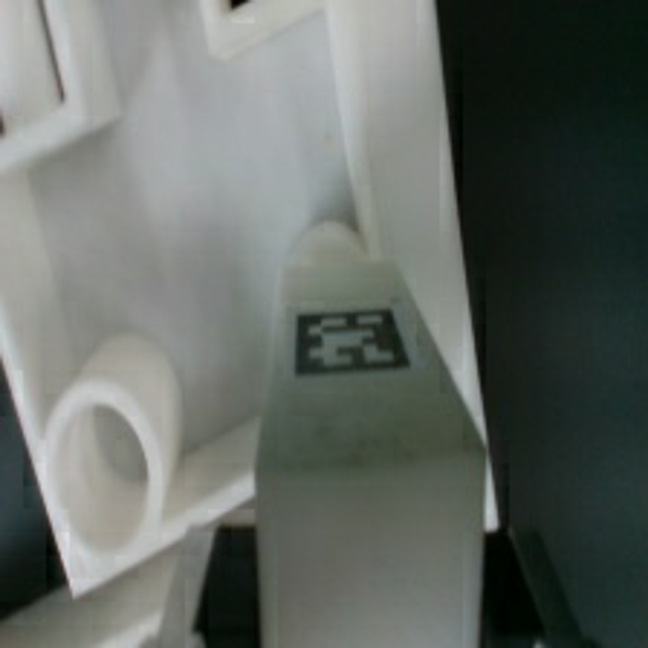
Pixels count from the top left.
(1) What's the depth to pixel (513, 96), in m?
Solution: It's 0.144 meters away.
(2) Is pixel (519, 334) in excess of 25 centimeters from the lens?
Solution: no
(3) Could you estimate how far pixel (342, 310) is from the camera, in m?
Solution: Around 0.087 meters.
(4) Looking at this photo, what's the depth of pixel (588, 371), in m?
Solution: Somewhere near 0.161 meters.
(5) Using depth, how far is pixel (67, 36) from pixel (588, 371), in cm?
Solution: Estimated: 16.8 centimeters.
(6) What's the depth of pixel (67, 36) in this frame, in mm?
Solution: Approximately 107 millimeters.
